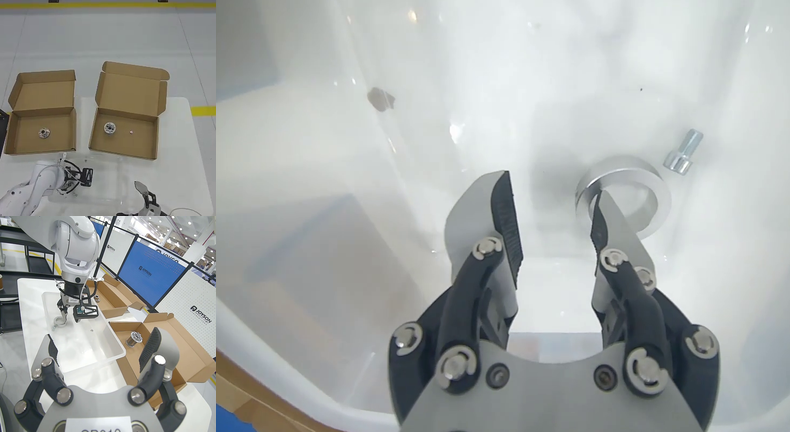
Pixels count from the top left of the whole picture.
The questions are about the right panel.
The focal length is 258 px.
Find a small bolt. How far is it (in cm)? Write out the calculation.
Pixel: (682, 152)
Endpoints: (673, 170), (694, 129)
Apparent size = sqrt((694 - 673)^2 + (170 - 129)^2) = 46 px
Real size ≈ 2.3 cm
Distance from the camera = focal length * real size / apparent size = 258 * 2.3 / 46 = 12.9 cm
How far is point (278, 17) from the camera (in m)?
0.088
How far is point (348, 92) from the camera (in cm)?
11.7
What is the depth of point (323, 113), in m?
0.109
